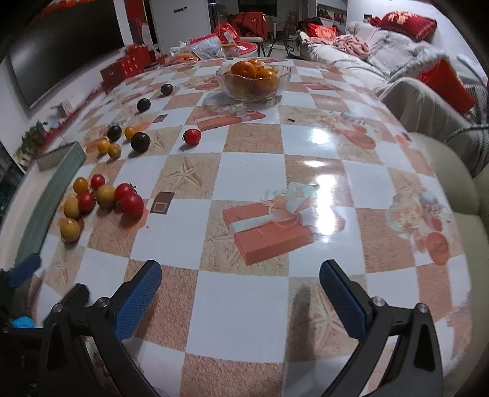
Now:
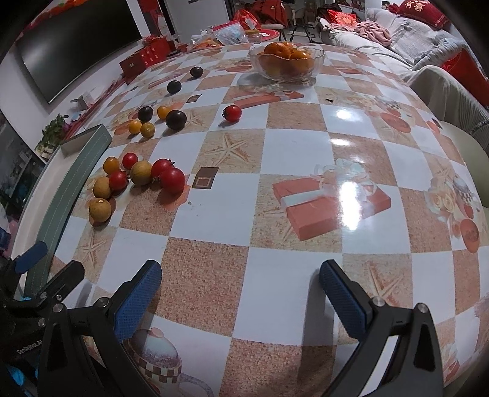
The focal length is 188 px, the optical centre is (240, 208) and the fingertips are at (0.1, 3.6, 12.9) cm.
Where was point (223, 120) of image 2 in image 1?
[183, 144]
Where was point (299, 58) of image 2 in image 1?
[263, 78]
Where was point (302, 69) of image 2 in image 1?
[266, 88]
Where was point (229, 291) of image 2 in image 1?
[181, 311]
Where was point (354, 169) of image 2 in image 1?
[306, 192]
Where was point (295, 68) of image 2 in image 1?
[259, 87]
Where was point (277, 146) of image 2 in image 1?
[231, 170]
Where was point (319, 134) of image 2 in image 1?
[274, 157]
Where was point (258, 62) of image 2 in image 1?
[223, 82]
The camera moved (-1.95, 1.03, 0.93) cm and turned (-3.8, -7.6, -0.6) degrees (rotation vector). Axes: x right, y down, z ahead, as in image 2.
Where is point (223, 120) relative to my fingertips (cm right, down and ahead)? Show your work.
Same point in image 1: (183, 144)
Lens distortion: too large to triangulate
Estimated depth ~ 20.4 cm
Right of the camera ~ -2.0 cm
Down from the camera ~ -10.4 cm
Offset = (right, down, depth) - fingertips = (-2.0, -10.4, 20.4) - (0.1, 3.6, 12.9) = (-2.1, -14.0, 7.5) cm
If I closed now, would that point be between the fingertips? no
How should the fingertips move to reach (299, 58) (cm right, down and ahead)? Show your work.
Same point in image 1: (263, 78)
Lens distortion: too large to triangulate
Estimated depth ~ 18.4 cm
Right of the camera ~ 8.1 cm
Down from the camera ~ -20.3 cm
Offset = (right, down, depth) - fingertips = (8.1, -20.3, 18.4) - (0.1, 3.6, 12.9) = (8.0, -23.9, 5.5) cm
If I closed now, would that point be between the fingertips? no
